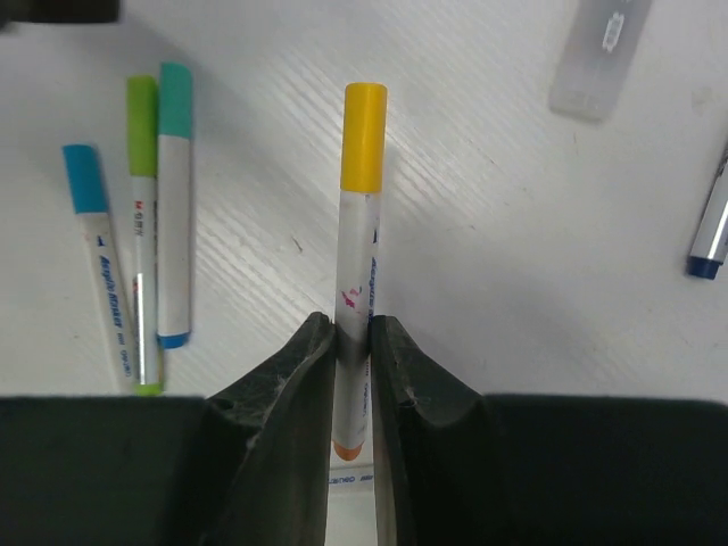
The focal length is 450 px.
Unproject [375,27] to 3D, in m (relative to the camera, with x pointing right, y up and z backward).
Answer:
(0.006, 0.099, -0.181)

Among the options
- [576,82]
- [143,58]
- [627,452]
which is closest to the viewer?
[627,452]

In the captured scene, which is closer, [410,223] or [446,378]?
[446,378]

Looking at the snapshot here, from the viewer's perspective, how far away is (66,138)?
7.89 inches

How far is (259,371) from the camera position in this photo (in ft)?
0.303

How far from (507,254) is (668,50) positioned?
0.098 m

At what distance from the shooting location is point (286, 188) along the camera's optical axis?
0.629 feet

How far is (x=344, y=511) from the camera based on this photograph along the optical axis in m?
0.201

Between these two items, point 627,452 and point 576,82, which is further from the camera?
point 576,82

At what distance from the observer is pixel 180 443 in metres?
0.031

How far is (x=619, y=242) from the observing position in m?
0.179

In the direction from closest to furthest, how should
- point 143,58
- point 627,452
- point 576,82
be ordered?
point 627,452
point 576,82
point 143,58

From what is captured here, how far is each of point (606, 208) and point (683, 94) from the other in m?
0.051

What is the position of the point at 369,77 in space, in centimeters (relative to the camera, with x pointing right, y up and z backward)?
(0.3, 7.9, -18.4)

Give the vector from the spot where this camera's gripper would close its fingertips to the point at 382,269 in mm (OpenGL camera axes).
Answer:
(12, 19, -41)

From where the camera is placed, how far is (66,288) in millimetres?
207

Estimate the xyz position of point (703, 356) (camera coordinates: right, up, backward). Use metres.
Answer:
(0.139, -0.035, -0.179)

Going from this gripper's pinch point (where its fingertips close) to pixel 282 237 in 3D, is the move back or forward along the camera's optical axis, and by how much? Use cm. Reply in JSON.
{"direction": "forward", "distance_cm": 4.5}

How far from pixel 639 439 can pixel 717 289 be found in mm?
189

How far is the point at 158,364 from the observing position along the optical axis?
20.3cm

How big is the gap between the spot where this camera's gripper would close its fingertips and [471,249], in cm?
6.6

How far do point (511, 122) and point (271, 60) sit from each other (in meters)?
0.103

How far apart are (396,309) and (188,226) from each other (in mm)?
98

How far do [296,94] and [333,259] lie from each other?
0.071 metres

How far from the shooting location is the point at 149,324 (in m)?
0.199

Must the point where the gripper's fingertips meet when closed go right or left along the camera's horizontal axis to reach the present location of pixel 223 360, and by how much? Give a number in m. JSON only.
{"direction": "left", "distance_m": 0.060}

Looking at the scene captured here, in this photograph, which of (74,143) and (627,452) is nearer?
(627,452)
